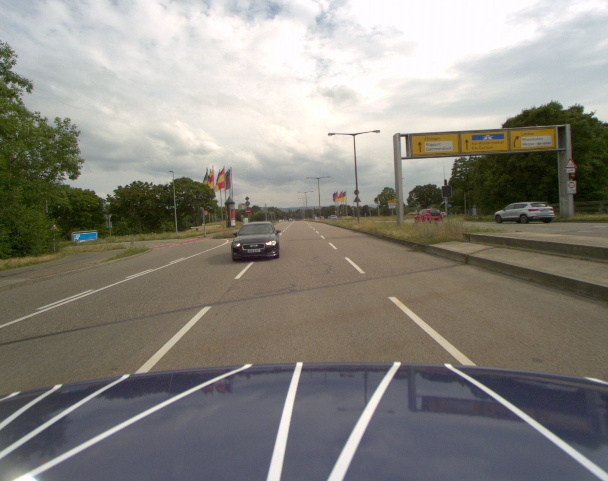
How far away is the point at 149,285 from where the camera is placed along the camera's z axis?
319 inches

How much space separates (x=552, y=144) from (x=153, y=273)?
88.4ft

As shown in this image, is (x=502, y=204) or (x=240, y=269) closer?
(x=240, y=269)

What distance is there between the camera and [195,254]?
1506 centimetres

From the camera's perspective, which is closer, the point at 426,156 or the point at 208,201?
the point at 426,156

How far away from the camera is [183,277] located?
29.3 ft

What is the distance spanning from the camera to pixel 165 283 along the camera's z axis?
27.0 ft

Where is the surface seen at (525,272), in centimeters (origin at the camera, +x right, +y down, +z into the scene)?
(510, 72, 681)

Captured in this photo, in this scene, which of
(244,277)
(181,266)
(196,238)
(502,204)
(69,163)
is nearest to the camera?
(244,277)

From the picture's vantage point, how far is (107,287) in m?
8.22

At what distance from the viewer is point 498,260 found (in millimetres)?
8289

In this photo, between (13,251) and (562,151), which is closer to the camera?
(13,251)

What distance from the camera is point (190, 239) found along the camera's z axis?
3306 centimetres

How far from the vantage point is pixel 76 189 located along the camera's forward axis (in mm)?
54090

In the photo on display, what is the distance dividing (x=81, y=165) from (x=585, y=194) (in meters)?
48.4

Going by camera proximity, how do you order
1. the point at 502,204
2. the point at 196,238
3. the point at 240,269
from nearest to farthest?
the point at 240,269
the point at 196,238
the point at 502,204

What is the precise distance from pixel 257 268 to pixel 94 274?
6740mm

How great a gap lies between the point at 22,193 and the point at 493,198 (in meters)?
44.9

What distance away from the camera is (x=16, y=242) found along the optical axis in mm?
14294

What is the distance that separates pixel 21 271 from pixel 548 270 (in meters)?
18.7

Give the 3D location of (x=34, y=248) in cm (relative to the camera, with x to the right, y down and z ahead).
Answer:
(-1404, 41, 1488)

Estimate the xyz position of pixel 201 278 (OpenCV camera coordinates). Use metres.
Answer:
(-3.05, 1.11, 8.60)

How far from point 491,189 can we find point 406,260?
99.5 ft
